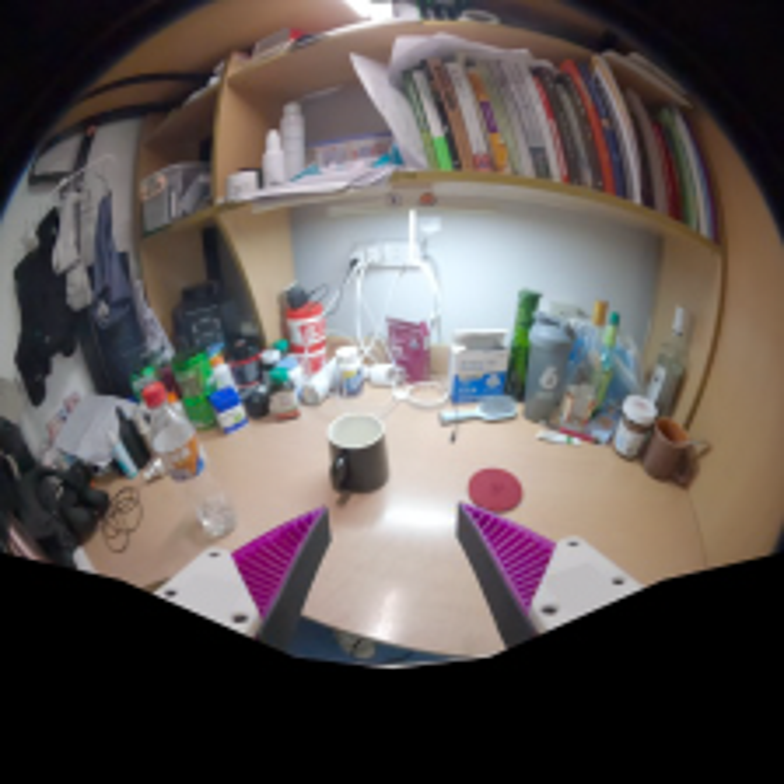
> From the camera, how far is the dark cup at <358, 449>?
A. 43.4 centimeters B. 66.7 centimeters C. 28.2 centimeters
A
> From the camera, how far is the bare wooden desk at <393, 526>?
A. 42.3 centimeters B. 61.0 centimeters
A
> What is the true length of the dark cup at <358, 449>, not its size in pixels?
A. 12.2 centimeters B. 6.4 centimeters C. 3.3 centimeters D. 23.4 centimeters
A
> What width must the gripper clear to close on the dark cup at <358, 449>?
A. 8.5 centimeters B. 0.9 centimeters C. 4.1 centimeters D. 1.9 centimeters
A
> How much is the distance from the dark cup at <358, 449> to the bare wooden desk at <393, 526>?
A. 33.1 centimeters B. 12.8 centimeters C. 20.6 centimeters D. 7.9 centimeters
B
